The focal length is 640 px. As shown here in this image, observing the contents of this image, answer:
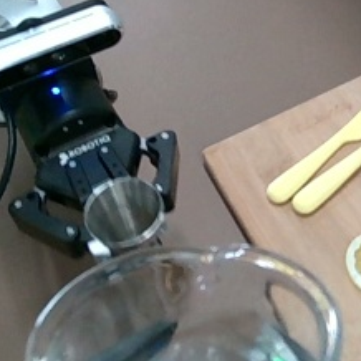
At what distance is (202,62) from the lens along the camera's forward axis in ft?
2.308

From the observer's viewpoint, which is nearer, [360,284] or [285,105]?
[360,284]

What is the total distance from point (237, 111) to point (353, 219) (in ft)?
0.579

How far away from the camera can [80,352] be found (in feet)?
0.457

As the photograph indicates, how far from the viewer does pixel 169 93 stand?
0.687m

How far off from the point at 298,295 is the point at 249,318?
1.4cm

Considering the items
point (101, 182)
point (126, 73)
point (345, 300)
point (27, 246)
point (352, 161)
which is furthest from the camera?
point (126, 73)

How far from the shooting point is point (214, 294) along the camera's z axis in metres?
0.153

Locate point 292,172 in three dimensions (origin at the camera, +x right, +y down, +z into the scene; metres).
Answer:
(0.101, -0.007, 0.575)

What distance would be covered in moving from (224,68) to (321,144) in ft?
0.520

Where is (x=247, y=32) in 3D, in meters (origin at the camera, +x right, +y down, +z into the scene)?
(0.076, -0.169, 0.718)

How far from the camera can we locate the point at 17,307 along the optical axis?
58.7cm

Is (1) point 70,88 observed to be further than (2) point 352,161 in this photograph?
No

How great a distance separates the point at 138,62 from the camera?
0.722 metres

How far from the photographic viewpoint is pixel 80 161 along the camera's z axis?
1.487 ft

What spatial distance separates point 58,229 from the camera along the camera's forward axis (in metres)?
0.461

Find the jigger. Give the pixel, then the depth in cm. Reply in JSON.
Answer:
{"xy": [128, 216], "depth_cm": 42.6}

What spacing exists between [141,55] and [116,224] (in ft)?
1.128
